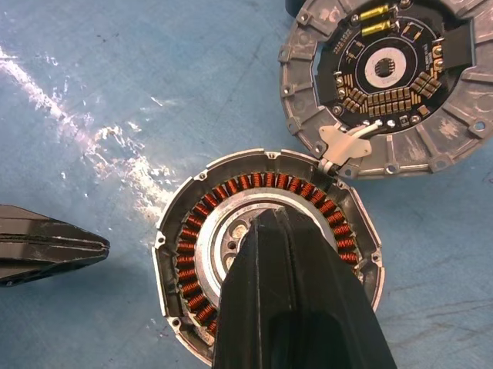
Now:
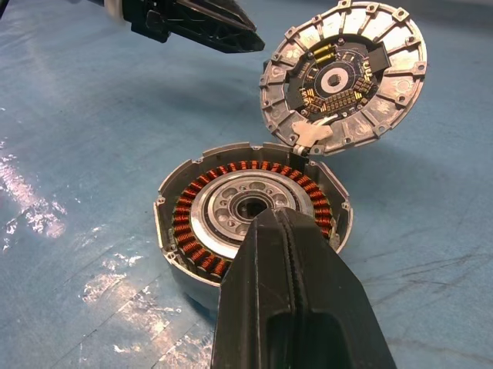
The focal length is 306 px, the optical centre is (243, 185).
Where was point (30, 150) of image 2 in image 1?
[11, 120]
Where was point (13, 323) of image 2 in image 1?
[34, 345]
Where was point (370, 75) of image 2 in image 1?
[439, 70]
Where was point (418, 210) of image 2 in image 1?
[461, 228]
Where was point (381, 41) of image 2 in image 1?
[470, 16]
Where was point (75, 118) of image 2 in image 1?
[55, 69]
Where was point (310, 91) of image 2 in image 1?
[349, 77]
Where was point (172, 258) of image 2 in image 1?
[177, 327]
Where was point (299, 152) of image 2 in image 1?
[325, 169]
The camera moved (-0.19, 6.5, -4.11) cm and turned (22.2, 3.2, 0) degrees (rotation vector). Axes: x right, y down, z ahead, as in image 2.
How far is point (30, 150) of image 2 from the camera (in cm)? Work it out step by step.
In image 1: (11, 120)
Lens distortion: too large to triangulate
Depth by eye ~ 24.8 cm
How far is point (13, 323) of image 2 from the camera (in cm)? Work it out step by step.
In image 1: (34, 345)
Lens distortion: small
With the camera's turn undone = (34, 345) rotated by (-22.2, -3.2, 0) degrees = (-81, 564)
Shift in y = 564 - 323 = 241 px
Pixels from centre = 564 - 185 = 379 px
Depth = (focal length * move down - pixels from centre * move ahead) / shift = (306 * 6.5 - 379 * (-4.11)) / 241 = (1989 - (-1557.69)) / 241 = 3546.69 / 241 = 14.7 cm
